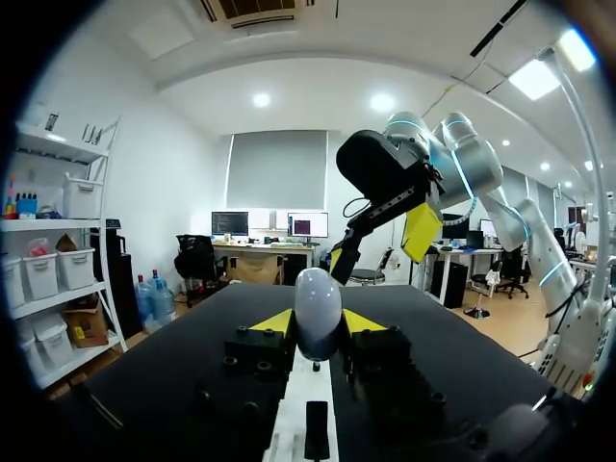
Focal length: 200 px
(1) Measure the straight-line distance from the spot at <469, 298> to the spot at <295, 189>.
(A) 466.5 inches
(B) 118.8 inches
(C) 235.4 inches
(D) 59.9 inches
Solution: B
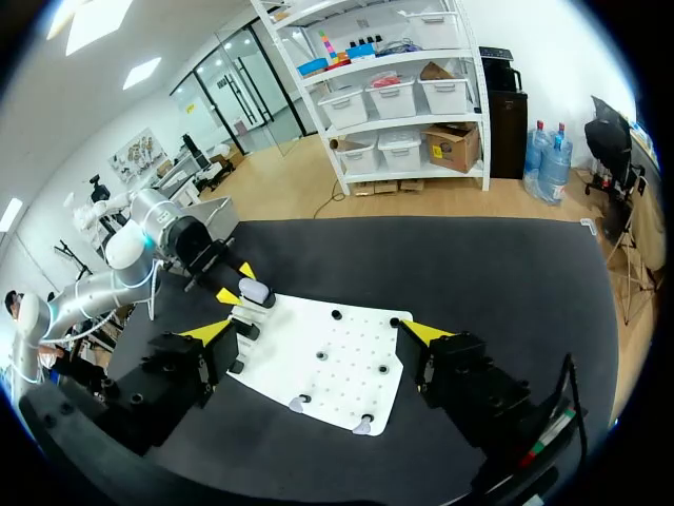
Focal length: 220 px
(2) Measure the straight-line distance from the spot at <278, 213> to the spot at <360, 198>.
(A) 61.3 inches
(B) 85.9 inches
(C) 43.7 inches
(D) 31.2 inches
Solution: D
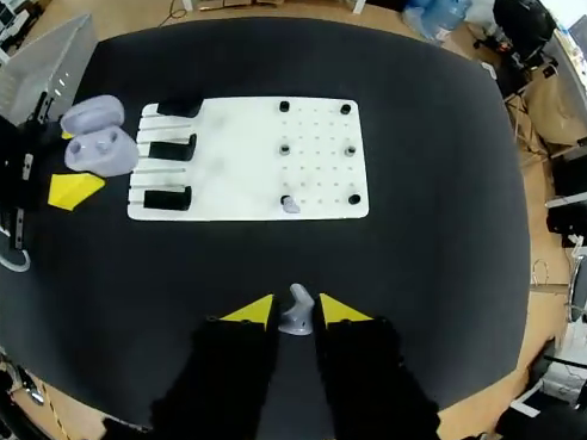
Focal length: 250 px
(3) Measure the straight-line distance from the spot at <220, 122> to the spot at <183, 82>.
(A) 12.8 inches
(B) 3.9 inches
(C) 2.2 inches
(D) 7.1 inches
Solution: B
